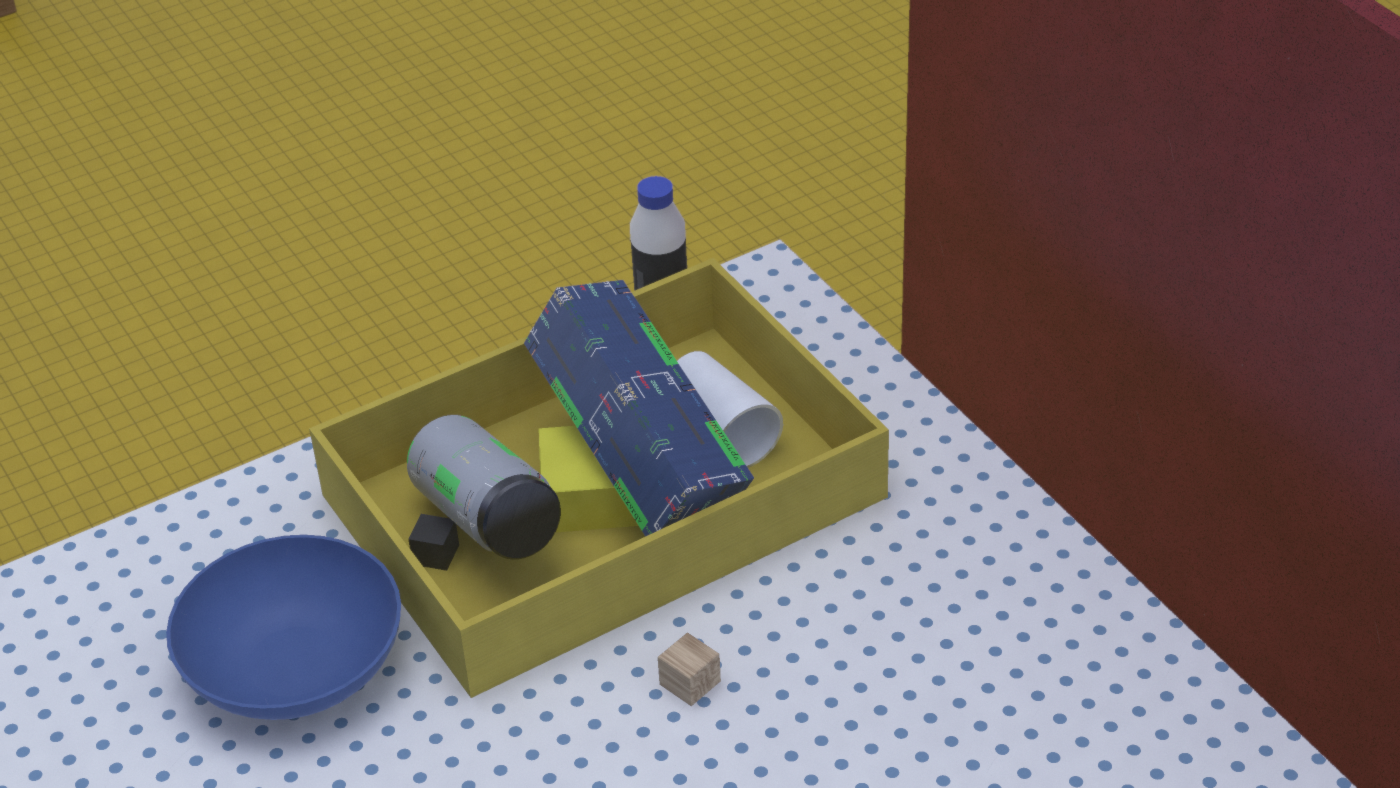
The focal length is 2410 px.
Need depth of the bottle seen at column 656, row 233 from the camera. Use a full sentence.
From the viewpoint of this photo, the bottle seen at column 656, row 233 is 2.05 metres away.
depth of the cube seen at column 434, row 541
Use a full sentence.
From the viewpoint of this photo, the cube seen at column 434, row 541 is 1.88 metres away.
Point column 455, row 523 is how far from the camera? Use a full sentence.
The camera sees point column 455, row 523 at a depth of 1.90 metres.
How far does the camera sit from point column 582, row 392? Tell me briefly.
The depth at point column 582, row 392 is 1.89 metres.
Can you tell me which is farther away, point column 711, row 742 or point column 943, row 209? Use a full sentence.
Of point column 711, row 742 and point column 943, row 209, the one farther from the camera is point column 943, row 209.
Is point column 52, row 255 set back farther from the camera than point column 1331, row 556? Return a boolean.
true
From where this photo was taken, how far away is the cup seen at column 735, row 407? Use a full sentence.
The depth at the cup seen at column 735, row 407 is 1.93 metres.
